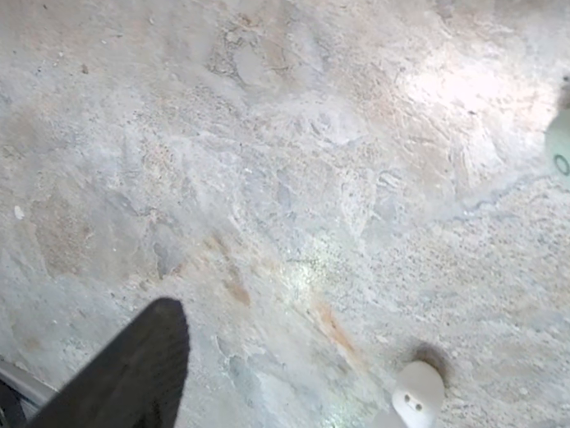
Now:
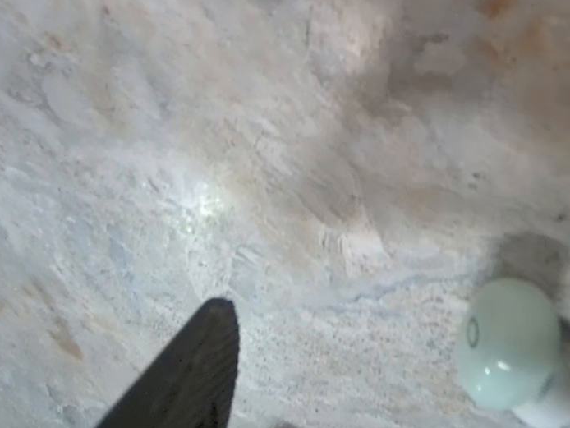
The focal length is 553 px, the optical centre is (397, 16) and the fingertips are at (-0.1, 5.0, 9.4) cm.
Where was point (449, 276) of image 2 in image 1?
[551, 172]
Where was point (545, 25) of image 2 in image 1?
out of view
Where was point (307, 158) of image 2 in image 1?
[435, 85]
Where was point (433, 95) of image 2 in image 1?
[528, 17]
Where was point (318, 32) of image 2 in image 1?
out of view
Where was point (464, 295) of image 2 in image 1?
[564, 187]
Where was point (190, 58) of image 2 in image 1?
[346, 17]
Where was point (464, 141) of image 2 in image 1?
[554, 50]
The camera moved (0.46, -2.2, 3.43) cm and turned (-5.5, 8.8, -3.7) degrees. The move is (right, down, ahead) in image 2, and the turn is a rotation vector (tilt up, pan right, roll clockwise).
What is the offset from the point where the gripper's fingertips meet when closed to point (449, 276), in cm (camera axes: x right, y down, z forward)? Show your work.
Same point in image 1: (551, 172)
Lens distortion: small
Without the rotation = (551, 172) rotated by (5.5, -8.8, 3.7) degrees = (452, 119)
Disparity in y = 119 - 276 = -157 px
Pixels from centre = 119 - 16 = 103 px
Depth = (focal length * move down - pixels from centre * move ahead) / disparity = (553 * (-2.2) - 103 * 3.43) / (-157) = (-1216.6 - 353.29) / (-157) = -1569.89 / (-157) = 10.0 cm
Right of the camera ≈ 1.0 cm
Down from the camera ≈ 4.4 cm
Offset = (right, down, depth) - fingertips = (1.0, 4.4, 10.0) - (-0.1, 5.0, 9.4) = (1.1, -0.6, 0.6) cm
Between the fingers? maybe
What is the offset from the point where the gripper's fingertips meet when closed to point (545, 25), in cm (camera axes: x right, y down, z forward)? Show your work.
Same point in image 1: out of view, so can't triangulate
Depth by eye ≈ 7.7 cm
Right of the camera = (x - centre x) * depth / focal length = (545 - 397) * 7.7 / 553 = 2.1 cm
Down from the camera = (y - centre y) * depth / focal length = (25 - 16) * 7.7 / 553 = 0.1 cm
Offset = (right, down, depth) - fingertips = (2.1, 0.1, 7.7) - (-0.1, 5.0, 9.4) = (2.2, -4.9, -1.7) cm
Between the fingers? no
